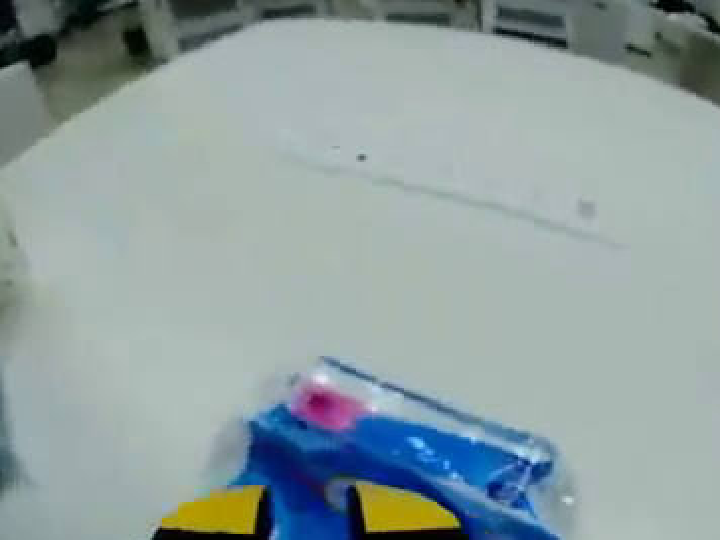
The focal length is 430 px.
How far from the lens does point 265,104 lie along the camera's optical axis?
485 millimetres

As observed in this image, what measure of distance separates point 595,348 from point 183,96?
1.908 feet

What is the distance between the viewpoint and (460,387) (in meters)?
0.21

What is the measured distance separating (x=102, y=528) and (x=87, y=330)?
0.14m

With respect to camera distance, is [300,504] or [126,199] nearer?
[300,504]

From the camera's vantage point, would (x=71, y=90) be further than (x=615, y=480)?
Yes

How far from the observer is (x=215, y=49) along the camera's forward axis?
2.450 feet

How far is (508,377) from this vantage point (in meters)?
0.21

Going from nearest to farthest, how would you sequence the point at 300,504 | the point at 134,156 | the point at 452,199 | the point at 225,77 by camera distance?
the point at 300,504
the point at 452,199
the point at 134,156
the point at 225,77

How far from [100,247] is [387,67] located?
456mm

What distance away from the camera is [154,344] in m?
0.23

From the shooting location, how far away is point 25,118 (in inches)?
53.77

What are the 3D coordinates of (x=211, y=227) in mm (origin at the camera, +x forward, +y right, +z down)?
(309, -111, -33)

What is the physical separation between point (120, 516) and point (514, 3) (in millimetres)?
2277

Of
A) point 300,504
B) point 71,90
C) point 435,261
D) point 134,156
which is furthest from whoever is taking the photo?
point 71,90

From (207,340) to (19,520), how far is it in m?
0.15

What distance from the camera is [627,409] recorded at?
0.19 metres

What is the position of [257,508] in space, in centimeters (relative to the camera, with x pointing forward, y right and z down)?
(8.6, -2.2, 5.5)

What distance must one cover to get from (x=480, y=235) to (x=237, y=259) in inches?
6.61

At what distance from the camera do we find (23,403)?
0.636 feet

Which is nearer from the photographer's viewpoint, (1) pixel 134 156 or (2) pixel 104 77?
(1) pixel 134 156

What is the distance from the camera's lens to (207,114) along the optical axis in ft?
1.56

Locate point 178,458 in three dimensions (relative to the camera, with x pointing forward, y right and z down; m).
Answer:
(0.179, -0.085, 0.091)
